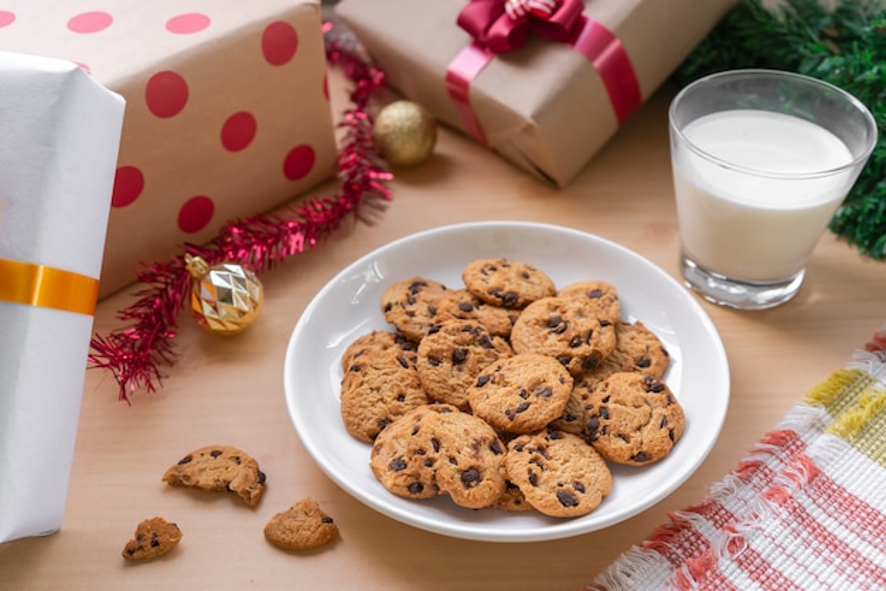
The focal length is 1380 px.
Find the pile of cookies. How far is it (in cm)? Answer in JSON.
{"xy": [508, 391], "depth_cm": 59.5}
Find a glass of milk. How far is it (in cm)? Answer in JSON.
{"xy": [760, 177], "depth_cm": 64.2}
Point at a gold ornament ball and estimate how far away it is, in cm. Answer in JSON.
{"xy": [224, 296], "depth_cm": 66.1}
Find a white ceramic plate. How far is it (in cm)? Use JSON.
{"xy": [565, 268], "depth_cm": 69.2}
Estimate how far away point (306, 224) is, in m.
0.72
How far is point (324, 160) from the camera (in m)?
0.77
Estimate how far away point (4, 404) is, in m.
0.55
